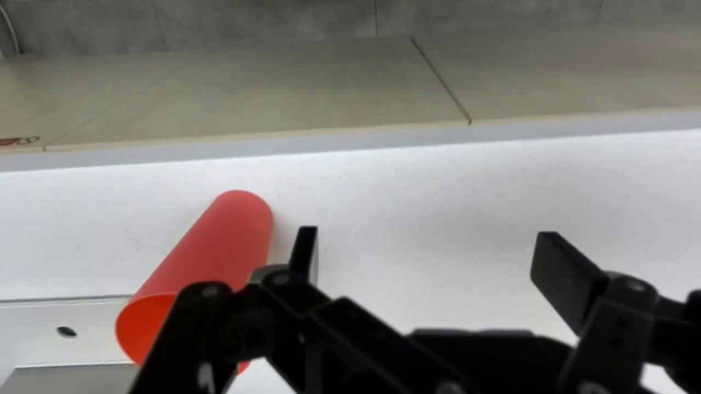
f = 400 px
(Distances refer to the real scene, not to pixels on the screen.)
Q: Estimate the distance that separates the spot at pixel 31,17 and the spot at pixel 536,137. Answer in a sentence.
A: The segment joining the spot at pixel 31,17 and the spot at pixel 536,137 has a length of 1362 mm.
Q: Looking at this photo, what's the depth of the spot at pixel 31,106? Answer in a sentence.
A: Along the camera's viewing axis, the spot at pixel 31,106 is 617 mm out.
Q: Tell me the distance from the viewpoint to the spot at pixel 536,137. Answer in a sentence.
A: The spot at pixel 536,137 sits 345 mm from the camera.
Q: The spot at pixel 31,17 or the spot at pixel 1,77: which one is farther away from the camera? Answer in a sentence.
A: Of the spot at pixel 31,17 and the spot at pixel 1,77, the more remote from the camera is the spot at pixel 31,17.
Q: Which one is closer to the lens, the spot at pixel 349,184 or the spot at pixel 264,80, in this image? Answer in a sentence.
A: From the camera's viewpoint, the closer of the spot at pixel 349,184 and the spot at pixel 264,80 is the spot at pixel 349,184.
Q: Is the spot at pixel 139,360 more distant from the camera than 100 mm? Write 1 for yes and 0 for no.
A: 1
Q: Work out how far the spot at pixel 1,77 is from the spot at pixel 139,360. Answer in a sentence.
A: The spot at pixel 1,77 and the spot at pixel 139,360 are 905 mm apart.
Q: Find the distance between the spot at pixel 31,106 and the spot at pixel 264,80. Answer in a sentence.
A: The distance of the spot at pixel 31,106 from the spot at pixel 264,80 is about 354 mm.
